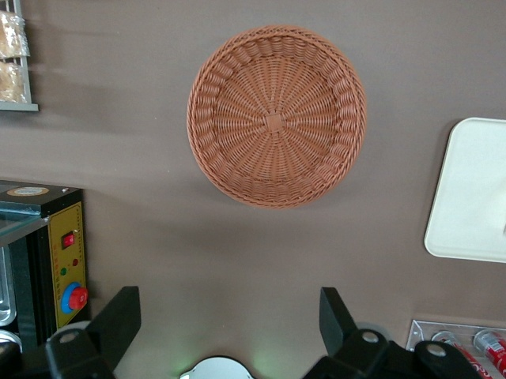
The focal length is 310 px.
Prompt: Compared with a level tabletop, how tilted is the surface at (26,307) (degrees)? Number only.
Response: 12

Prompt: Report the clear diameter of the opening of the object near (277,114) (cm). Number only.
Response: 27.4

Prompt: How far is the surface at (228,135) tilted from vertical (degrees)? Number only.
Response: 87

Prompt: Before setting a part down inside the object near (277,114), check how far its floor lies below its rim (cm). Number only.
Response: 4.5

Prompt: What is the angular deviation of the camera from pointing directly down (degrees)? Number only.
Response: 14

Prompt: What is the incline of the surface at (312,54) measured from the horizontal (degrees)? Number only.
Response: 61

